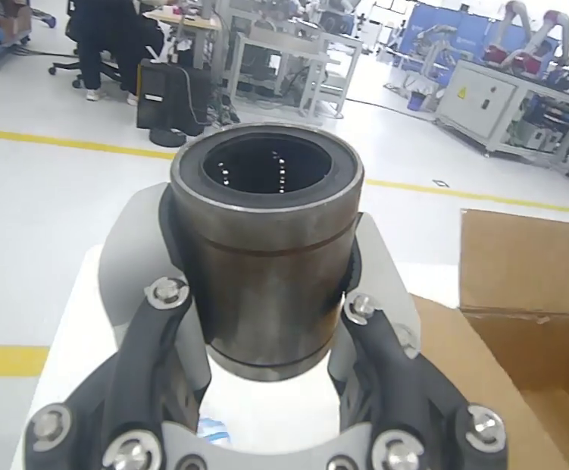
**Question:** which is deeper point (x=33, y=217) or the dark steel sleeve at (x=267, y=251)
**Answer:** Point (x=33, y=217)

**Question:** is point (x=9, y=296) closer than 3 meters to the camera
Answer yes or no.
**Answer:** Yes

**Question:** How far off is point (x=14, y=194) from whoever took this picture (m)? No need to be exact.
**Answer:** 1.6 meters

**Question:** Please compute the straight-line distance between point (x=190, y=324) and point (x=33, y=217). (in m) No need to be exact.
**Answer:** 1.8 meters

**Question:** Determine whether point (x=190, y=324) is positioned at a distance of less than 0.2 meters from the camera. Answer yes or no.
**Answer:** Yes

